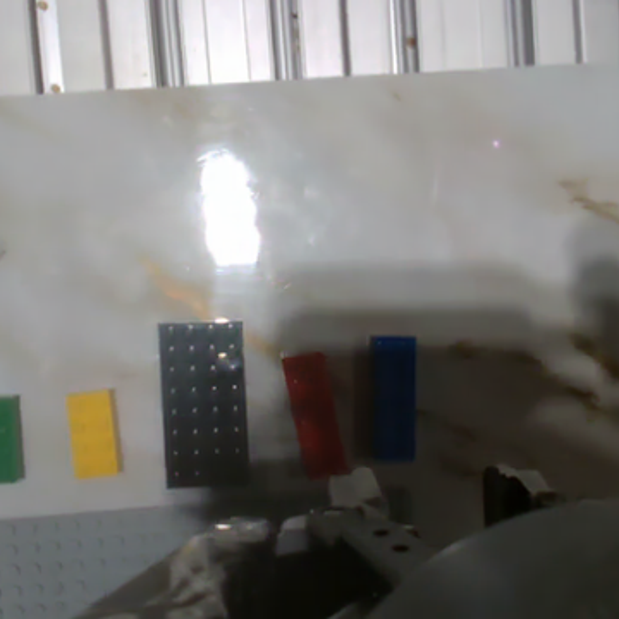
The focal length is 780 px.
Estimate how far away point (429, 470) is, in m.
0.307
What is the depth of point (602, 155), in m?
0.304
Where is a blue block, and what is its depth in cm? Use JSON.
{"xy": [391, 349], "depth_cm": 29.7}
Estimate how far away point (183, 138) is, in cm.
29.6
